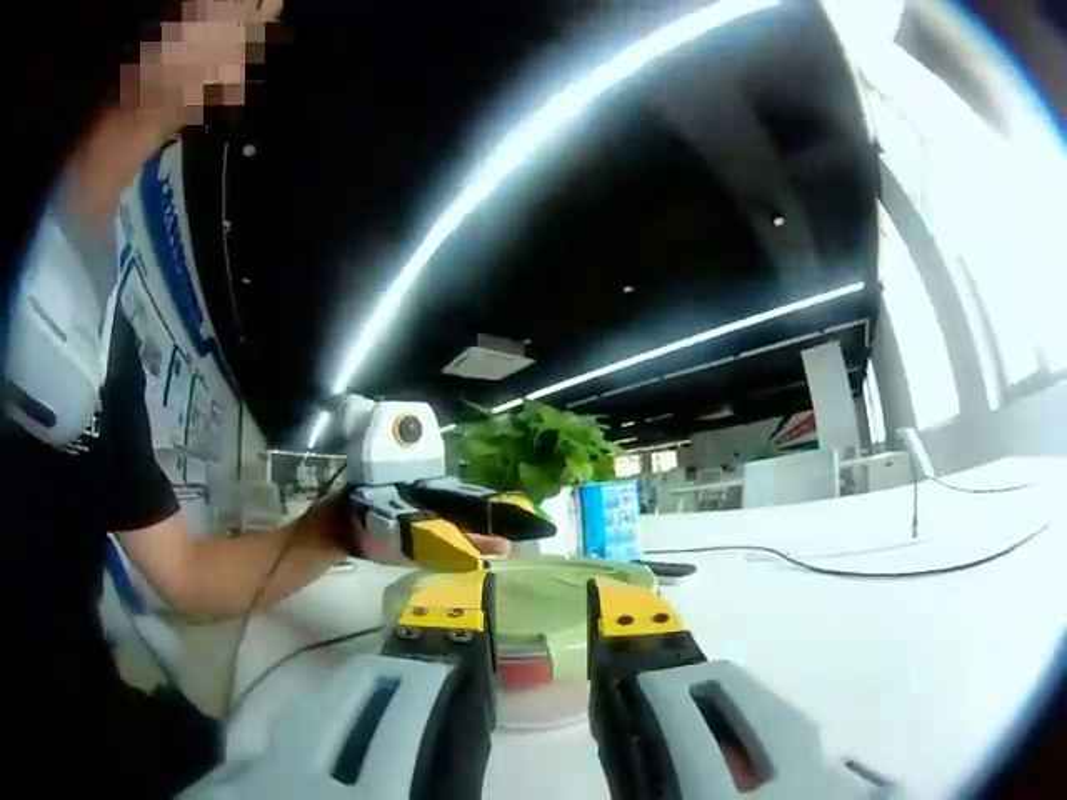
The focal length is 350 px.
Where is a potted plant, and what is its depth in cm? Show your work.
Position in the image: (534, 450)
Edge pixels: (519, 405), (552, 498)
Apparent size = sqrt((552 - 519)^2 + (498 - 405)^2) = 99 px
Physical size ≈ 20.3 cm
Depth = focal length * physical size / apparent size = 350 * 20.3 / 99 = 71.8 cm
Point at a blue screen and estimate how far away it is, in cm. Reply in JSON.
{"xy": [609, 517], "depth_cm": 53.5}
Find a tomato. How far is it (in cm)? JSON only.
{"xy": [525, 665], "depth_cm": 11.3}
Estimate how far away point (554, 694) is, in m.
0.168
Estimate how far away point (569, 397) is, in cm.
553.2
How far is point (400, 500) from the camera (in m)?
0.231
